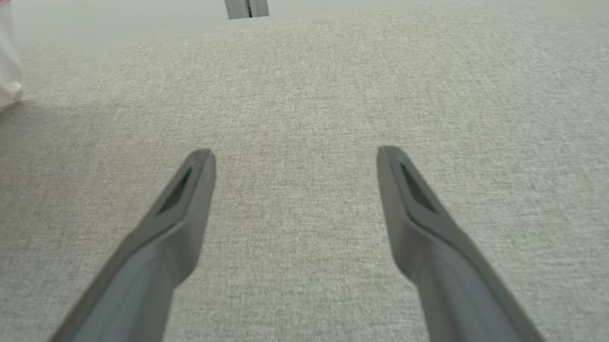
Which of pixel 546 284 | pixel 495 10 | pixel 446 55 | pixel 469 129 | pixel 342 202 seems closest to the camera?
pixel 546 284

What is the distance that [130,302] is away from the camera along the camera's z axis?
0.068 meters

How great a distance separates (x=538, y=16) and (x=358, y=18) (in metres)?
0.153

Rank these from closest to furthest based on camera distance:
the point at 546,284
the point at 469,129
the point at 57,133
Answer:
the point at 546,284
the point at 469,129
the point at 57,133

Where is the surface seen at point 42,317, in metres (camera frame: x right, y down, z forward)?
(-0.116, 0.065, 0.178)

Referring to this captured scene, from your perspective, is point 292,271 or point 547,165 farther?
point 547,165

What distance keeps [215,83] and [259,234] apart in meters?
0.143

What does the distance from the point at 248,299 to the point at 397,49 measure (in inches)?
8.75

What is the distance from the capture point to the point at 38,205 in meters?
0.222

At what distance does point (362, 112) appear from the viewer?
25.5cm

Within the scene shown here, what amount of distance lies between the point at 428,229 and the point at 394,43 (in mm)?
271

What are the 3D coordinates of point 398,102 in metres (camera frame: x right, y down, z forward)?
(0.060, -0.043, 0.260)

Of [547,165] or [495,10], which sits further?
[495,10]

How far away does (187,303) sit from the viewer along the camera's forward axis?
17.8cm

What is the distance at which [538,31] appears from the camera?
0.320m

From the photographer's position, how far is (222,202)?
0.212 m

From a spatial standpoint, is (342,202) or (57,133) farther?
(57,133)

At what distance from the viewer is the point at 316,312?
0.564ft

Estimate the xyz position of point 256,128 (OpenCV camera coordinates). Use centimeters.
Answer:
(-3.0, -2.7, 25.1)

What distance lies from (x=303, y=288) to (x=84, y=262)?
0.350ft

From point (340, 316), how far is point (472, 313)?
11.0 cm

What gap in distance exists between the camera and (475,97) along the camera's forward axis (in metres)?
0.259

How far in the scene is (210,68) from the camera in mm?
314
